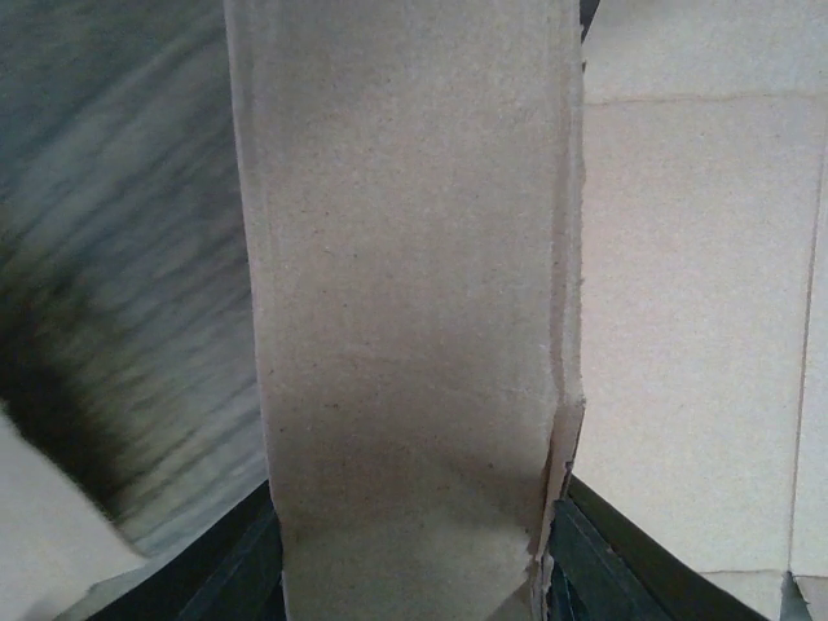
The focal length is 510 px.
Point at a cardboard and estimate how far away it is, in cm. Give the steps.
Position in the image: (409, 130)
Endpoints: (253, 310), (578, 308)
Span in pixels = √((578 - 253)² + (310 - 308)²) = 325 px
Real span ≈ 4.6 cm
Distance = focal length · real span / span in pixels = 510 · 4.6 / 325 = 7.2 cm
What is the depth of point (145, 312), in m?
0.172
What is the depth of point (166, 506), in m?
0.183
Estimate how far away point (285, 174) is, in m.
0.065
